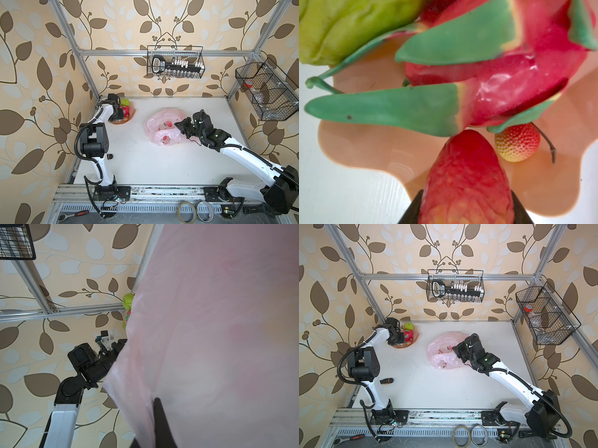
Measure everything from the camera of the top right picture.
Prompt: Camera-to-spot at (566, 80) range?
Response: 7.4 cm, roughly.

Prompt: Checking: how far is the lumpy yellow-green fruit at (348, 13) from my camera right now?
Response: Its depth is about 8.7 cm.

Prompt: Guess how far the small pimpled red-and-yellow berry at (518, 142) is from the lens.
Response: 12.4 cm or so.

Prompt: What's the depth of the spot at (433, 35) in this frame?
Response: 7.4 cm from the camera.

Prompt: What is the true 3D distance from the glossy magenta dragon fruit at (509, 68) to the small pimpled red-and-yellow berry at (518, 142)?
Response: I'd say 7.5 cm.

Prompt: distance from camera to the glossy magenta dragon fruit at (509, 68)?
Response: 7.0 cm.

